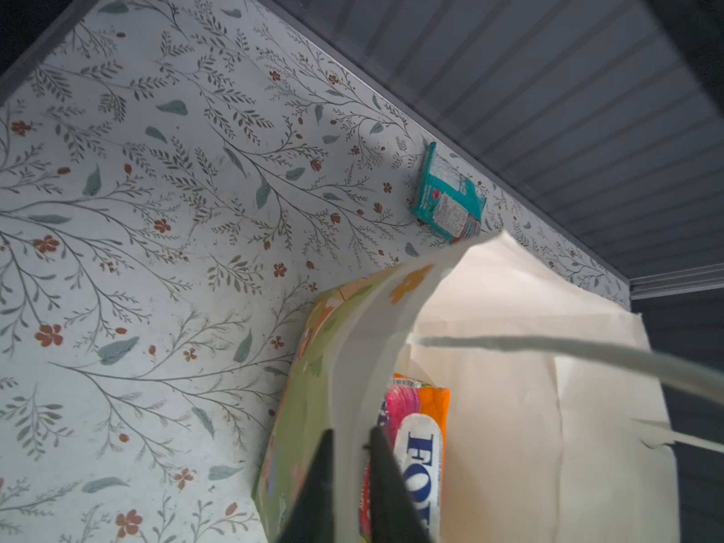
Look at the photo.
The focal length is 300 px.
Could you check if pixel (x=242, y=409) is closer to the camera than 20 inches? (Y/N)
Y
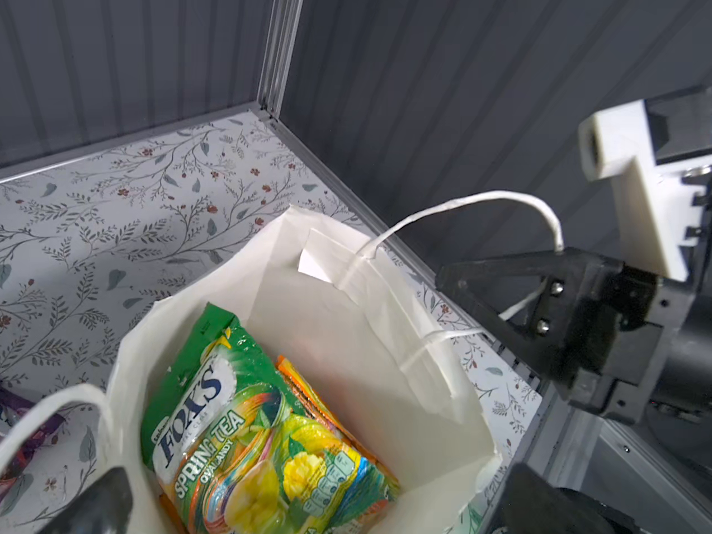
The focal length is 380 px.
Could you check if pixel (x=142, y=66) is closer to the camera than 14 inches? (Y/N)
N
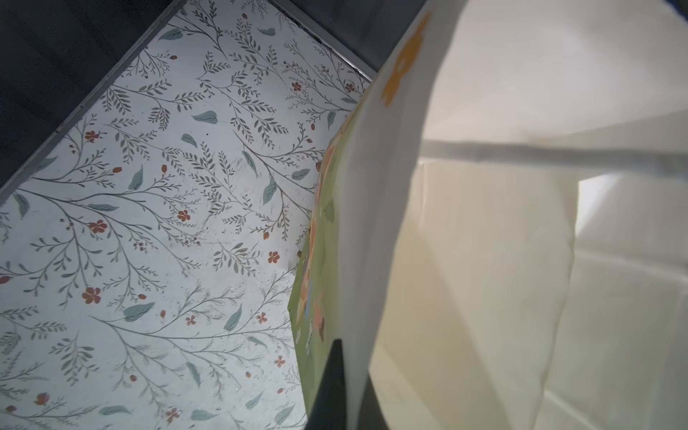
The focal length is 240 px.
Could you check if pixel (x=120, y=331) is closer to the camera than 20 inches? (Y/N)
Y
